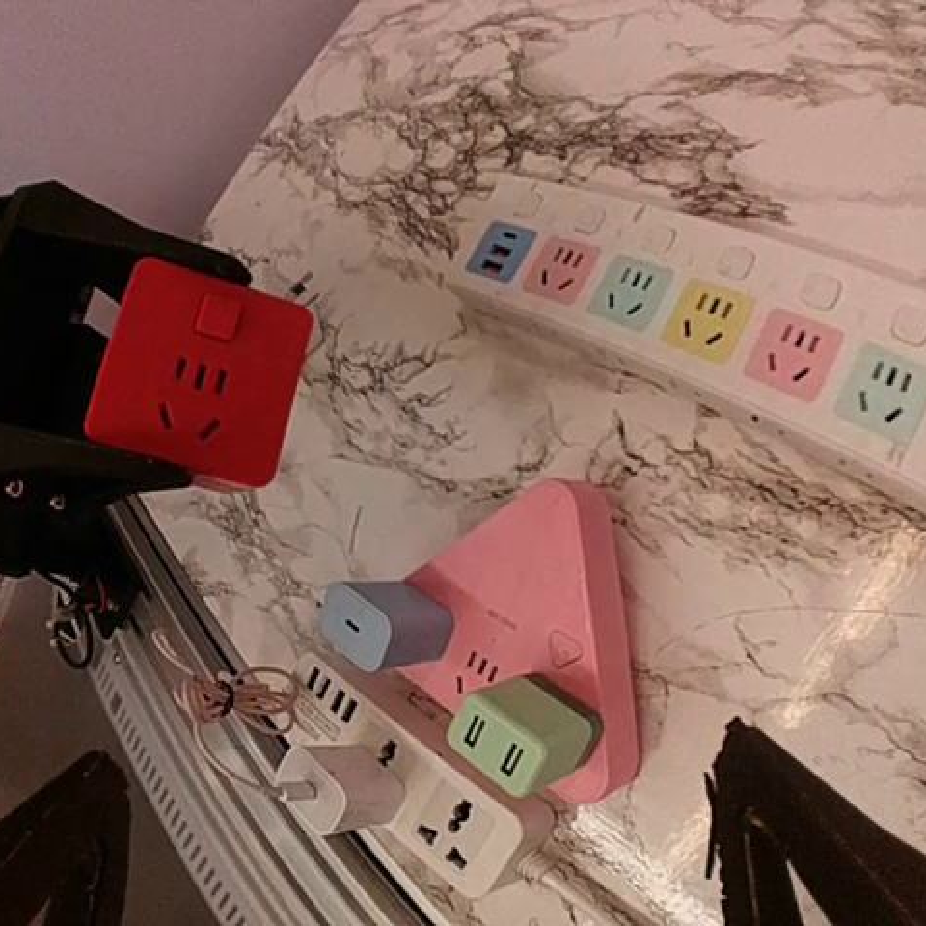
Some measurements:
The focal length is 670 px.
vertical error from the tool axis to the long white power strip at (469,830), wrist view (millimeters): down 172
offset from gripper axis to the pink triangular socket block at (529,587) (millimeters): right 51 / down 77
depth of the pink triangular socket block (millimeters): 267
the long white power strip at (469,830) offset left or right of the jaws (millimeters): right 28
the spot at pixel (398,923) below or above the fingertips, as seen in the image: below
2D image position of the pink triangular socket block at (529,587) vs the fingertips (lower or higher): higher
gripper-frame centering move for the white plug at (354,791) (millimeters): left 22 / down 155
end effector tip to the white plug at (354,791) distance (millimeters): 191
